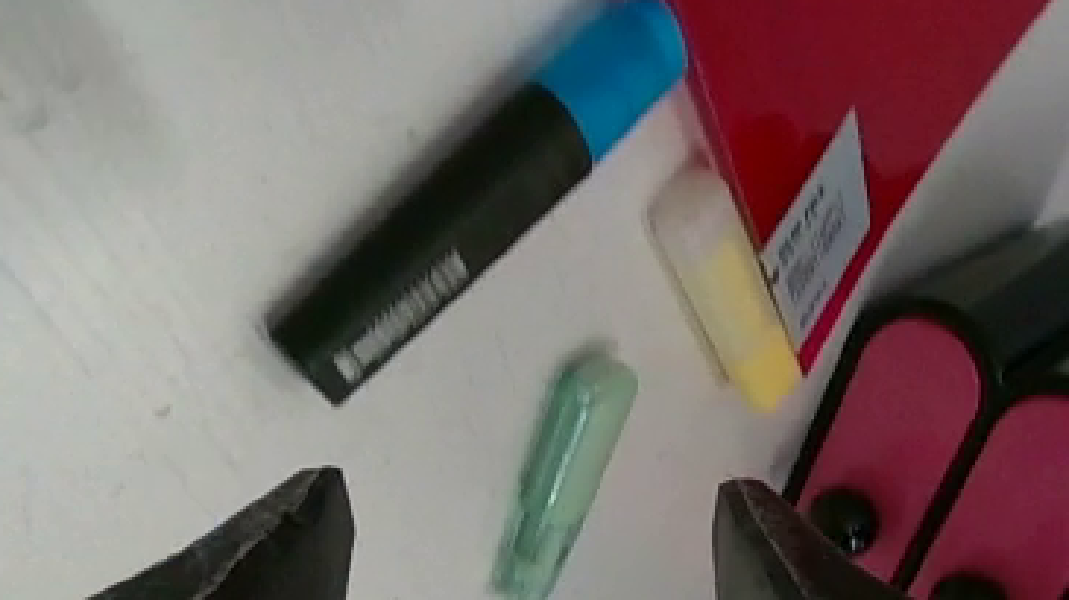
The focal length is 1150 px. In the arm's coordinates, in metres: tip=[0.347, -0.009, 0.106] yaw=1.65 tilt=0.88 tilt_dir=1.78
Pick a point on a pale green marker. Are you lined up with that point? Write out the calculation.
Pale green marker: pixel (566, 481)
Where the gripper would land if it went straight down: (149, 235)
Gap right in the picture ≈ 0.086 m
Gap up in the picture ≈ -0.133 m
Picture right, in the arm's axes = (cos(yaw), sin(yaw)) = (cos(1.65), sin(1.65)) = (-0.079, 0.997)
Picture up, in the arm's axes = (-sin(yaw), cos(yaw)) = (-0.997, -0.079)
Move = gap right × picture right + gap up × picture up = 0.086 × (-0.079, 0.997) + (-0.133) × (-0.997, -0.079) = (0.126, 0.096) m
Goal = tip + move = (0.347, -0.009) + (0.126, 0.096) = (0.473, 0.087) m
Length of the move = √(0.126² + 0.096²) = 0.158 m
Lined up (within 0.02 m)? 0.158 ≥ 0.02, so no
